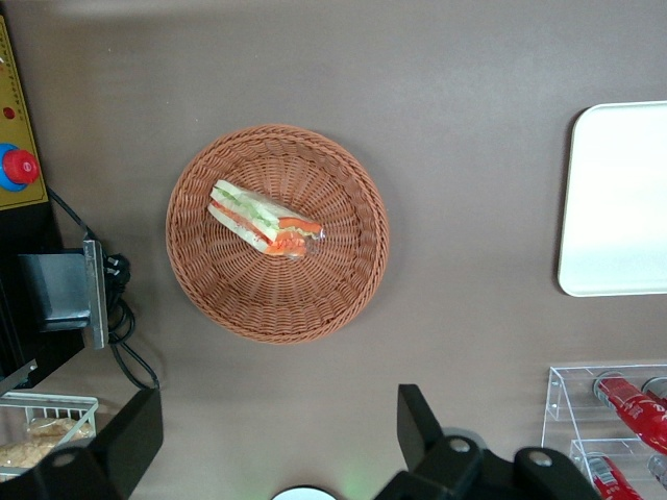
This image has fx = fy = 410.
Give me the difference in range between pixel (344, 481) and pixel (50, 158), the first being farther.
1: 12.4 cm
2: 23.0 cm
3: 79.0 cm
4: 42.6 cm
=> 1
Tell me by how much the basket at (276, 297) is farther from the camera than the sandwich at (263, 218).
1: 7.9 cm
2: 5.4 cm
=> 1
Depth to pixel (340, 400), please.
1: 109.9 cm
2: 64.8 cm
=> 2
